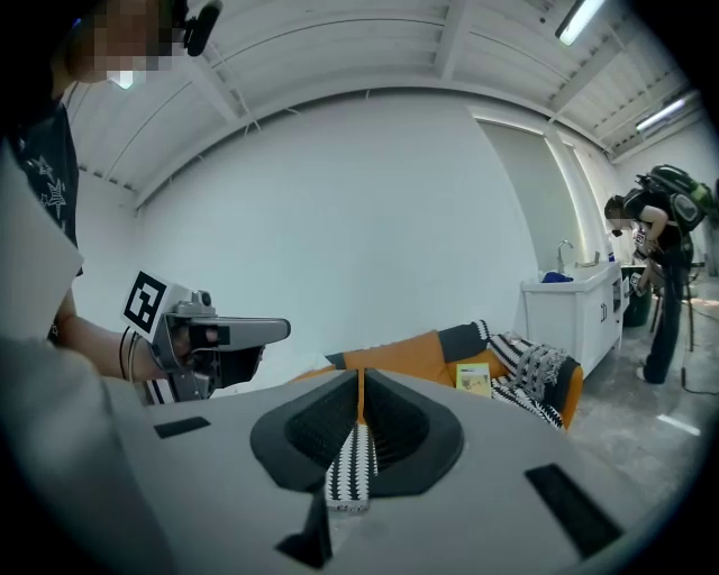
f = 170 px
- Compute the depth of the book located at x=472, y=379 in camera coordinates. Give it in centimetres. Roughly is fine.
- around 67 centimeters
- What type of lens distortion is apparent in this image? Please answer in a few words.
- Strong fisheye distortion
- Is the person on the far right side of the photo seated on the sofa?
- No, the person on the far right is standing.
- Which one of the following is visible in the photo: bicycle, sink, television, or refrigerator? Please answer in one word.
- Sink
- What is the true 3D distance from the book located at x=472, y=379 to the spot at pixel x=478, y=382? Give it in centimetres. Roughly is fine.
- around 3 centimeters
